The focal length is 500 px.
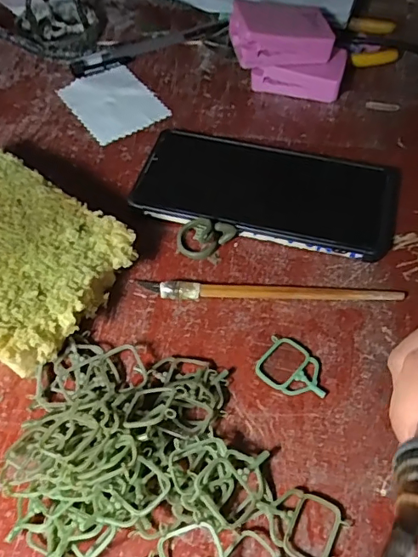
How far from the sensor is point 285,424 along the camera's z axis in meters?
0.25

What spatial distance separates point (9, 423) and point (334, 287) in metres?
0.19

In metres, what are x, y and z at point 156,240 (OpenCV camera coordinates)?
(-0.033, -0.024, 0.324)

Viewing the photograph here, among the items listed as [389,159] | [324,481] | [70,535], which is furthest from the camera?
[389,159]

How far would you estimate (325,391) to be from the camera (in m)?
0.25

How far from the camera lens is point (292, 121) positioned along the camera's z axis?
38.7 cm

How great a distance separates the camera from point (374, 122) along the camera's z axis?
384mm

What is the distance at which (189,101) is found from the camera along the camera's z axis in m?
0.41

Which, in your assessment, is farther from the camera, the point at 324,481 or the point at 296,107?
the point at 296,107

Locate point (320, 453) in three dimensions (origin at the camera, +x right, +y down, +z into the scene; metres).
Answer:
(0.055, 0.087, 0.237)

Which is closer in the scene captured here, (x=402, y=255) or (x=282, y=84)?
(x=402, y=255)

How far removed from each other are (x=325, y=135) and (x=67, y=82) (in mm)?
213

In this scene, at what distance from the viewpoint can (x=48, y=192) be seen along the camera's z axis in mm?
288

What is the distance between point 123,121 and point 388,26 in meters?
0.24

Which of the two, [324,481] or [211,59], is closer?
[324,481]

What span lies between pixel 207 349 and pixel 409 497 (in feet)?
0.47

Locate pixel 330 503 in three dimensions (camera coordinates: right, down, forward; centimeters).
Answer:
(5.6, 10.5, 22.0)

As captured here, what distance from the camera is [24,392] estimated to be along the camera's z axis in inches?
10.40

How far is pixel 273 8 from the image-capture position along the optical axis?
0.40 metres

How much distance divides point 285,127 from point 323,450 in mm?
245

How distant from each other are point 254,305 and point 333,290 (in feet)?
0.16

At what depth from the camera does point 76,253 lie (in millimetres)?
271

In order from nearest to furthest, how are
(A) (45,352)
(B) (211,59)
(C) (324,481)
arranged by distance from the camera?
(C) (324,481) → (A) (45,352) → (B) (211,59)
